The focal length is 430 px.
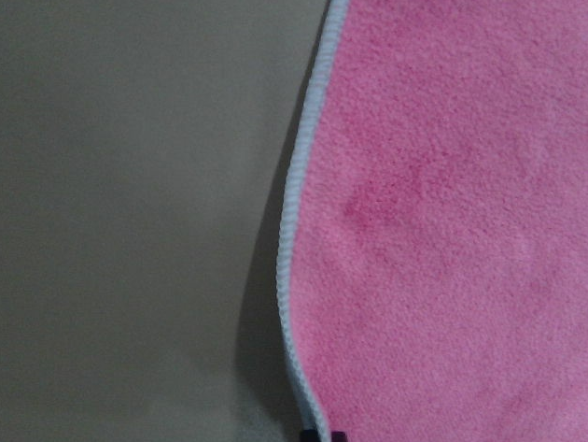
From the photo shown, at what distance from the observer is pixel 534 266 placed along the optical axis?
0.626ft

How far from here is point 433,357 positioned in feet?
0.591

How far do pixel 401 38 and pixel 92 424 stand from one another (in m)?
0.177

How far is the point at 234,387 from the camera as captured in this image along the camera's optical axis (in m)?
0.162

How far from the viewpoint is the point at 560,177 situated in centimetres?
19.0

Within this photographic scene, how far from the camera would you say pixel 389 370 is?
174 millimetres

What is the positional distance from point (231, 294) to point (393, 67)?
0.337 ft

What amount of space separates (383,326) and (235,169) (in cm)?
8.3

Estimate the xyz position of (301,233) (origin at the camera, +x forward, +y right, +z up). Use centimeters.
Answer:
(15.7, 0.3, -0.4)

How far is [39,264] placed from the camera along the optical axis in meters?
0.138

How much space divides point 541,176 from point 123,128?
169mm

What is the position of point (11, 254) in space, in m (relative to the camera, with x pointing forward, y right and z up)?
(0.135, -0.088, -0.011)

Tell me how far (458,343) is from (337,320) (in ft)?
0.191

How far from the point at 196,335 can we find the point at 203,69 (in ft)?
0.302

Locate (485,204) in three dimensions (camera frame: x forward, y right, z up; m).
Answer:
(0.180, 0.080, 0.007)

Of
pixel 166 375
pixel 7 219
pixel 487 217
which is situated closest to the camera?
pixel 7 219

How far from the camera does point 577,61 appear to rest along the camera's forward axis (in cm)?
18.6

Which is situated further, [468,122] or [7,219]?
[468,122]

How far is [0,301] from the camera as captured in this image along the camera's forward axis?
136 mm

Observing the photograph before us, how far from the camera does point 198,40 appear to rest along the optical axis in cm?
14.3

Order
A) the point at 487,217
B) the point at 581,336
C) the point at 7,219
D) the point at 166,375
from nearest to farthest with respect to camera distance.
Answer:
the point at 7,219 < the point at 166,375 < the point at 487,217 < the point at 581,336

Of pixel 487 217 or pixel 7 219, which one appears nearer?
pixel 7 219

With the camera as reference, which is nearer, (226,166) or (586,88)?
(226,166)
